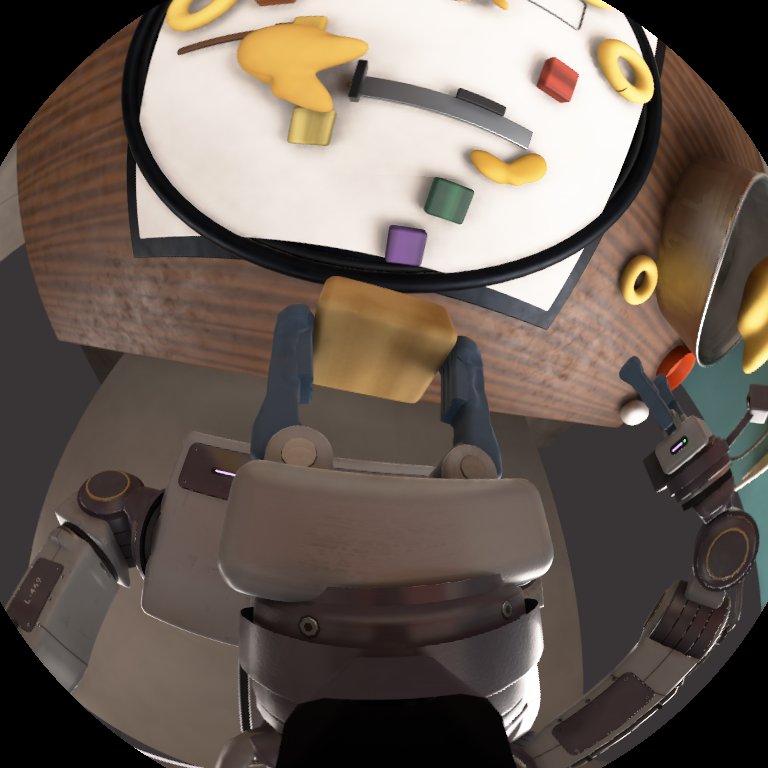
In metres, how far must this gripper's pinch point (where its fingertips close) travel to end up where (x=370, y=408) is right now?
1.507

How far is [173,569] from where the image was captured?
0.139m

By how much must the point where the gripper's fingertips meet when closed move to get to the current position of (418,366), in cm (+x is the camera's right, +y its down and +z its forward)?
(1.7, 1.3, -0.1)

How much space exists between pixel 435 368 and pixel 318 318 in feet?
0.188

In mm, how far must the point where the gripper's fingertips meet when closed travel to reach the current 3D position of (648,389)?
220

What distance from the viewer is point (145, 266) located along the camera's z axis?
361 millimetres

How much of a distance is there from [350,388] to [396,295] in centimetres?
5.0

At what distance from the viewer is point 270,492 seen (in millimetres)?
42

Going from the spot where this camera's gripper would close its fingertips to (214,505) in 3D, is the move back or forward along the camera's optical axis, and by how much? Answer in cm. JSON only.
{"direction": "forward", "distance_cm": 7.4}

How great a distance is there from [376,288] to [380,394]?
0.052 m

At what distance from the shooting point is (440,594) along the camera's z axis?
0.104 ft

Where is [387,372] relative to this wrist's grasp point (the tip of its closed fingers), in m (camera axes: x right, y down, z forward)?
(0.003, 0.016, 0.001)

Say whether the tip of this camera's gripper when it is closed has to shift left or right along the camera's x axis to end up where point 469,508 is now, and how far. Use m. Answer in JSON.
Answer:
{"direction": "right", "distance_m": 0.019}

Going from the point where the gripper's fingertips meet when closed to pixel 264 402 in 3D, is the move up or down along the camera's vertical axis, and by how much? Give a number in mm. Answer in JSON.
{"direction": "down", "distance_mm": 26}

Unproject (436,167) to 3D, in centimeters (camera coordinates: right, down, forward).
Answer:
(7.3, -30.3, 28.1)

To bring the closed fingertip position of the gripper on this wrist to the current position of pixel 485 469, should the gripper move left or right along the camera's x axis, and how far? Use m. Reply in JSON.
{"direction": "right", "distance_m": 0.032}

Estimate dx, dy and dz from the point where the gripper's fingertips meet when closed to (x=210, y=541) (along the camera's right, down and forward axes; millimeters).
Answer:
(-152, 160, 50)

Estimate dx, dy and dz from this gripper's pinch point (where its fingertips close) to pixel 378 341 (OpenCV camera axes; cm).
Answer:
(-0.1, 0.3, -1.2)

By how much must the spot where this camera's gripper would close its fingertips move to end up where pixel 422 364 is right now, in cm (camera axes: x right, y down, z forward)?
(1.9, 1.2, -0.2)

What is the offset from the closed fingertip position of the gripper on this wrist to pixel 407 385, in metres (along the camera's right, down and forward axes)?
(0.013, 0.022, 0.008)
